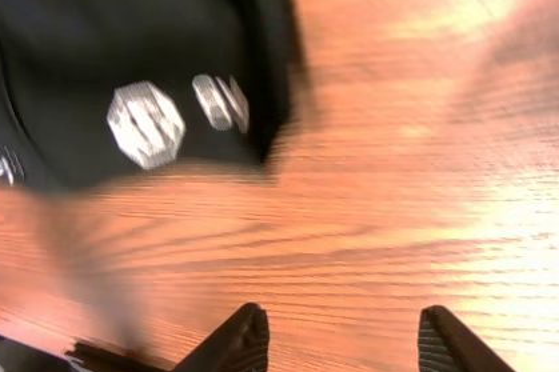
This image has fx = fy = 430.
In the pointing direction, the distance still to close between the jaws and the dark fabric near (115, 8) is 17.0cm.
